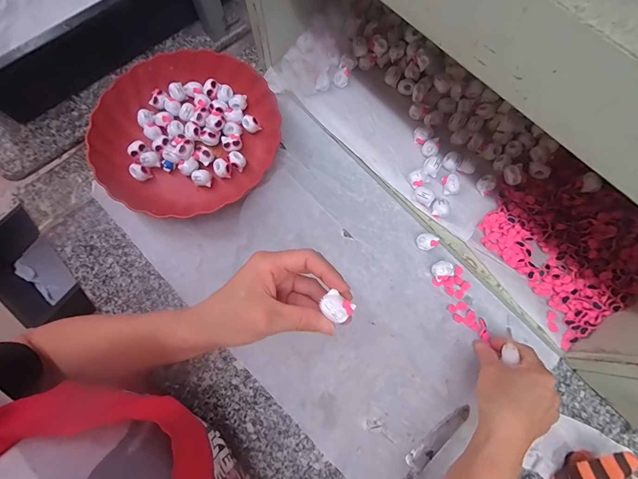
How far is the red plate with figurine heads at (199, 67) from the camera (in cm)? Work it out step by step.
Endpoints: (85, 136), (280, 136)
Actual span ≈ 26.5 cm
Apparent span = 280 - 85 = 195 px
Focal length ≈ 320 px
Distance = focal length · actual span / apparent span = 320 · 26.5 / 195 = 43.5 cm
